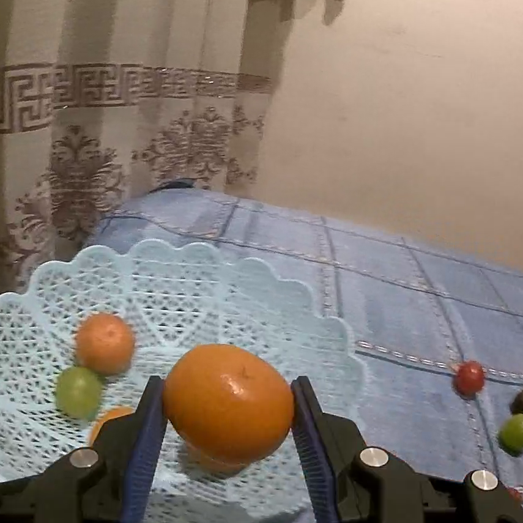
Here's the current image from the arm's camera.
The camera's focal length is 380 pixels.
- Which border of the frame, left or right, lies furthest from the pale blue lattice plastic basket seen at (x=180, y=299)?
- right
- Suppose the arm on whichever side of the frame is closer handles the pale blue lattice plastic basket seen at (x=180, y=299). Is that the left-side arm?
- yes
